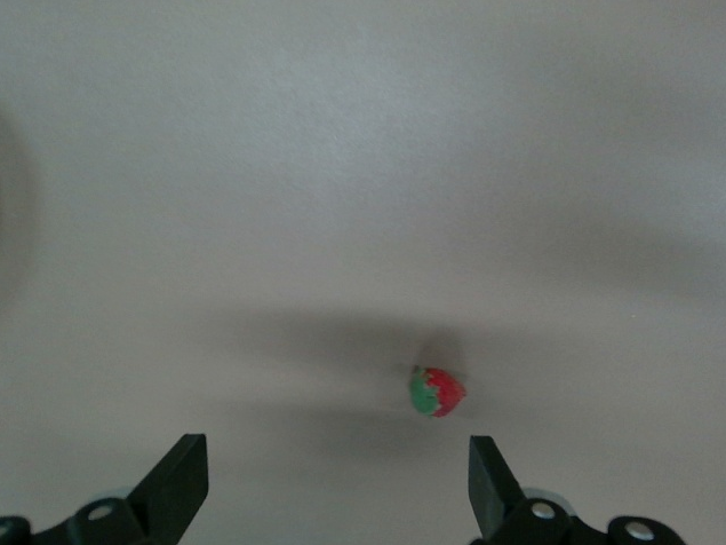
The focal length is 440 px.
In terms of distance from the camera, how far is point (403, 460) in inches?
11.86

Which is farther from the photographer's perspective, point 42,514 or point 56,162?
point 42,514

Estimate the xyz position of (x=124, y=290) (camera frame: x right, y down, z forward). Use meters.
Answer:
(-0.155, 0.012, 0.288)

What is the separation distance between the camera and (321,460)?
11.85 inches

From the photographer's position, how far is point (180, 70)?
27.2cm

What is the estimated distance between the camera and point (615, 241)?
284 millimetres

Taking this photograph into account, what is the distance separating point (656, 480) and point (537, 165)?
0.766ft

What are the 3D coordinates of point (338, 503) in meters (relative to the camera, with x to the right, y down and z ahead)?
(-0.017, 0.160, 0.305)

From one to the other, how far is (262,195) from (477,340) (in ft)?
0.55

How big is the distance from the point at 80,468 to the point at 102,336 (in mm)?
96

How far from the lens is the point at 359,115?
0.902 feet

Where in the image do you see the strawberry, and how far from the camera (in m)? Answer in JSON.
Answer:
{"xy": [438, 393], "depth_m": 0.266}

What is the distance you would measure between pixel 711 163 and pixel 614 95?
0.08 m

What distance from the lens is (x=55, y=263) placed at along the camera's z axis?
0.937ft

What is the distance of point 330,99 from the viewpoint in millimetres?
274

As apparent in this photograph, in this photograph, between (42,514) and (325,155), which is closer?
(325,155)

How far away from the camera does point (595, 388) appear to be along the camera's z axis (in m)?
0.30

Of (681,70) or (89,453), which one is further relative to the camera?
(89,453)
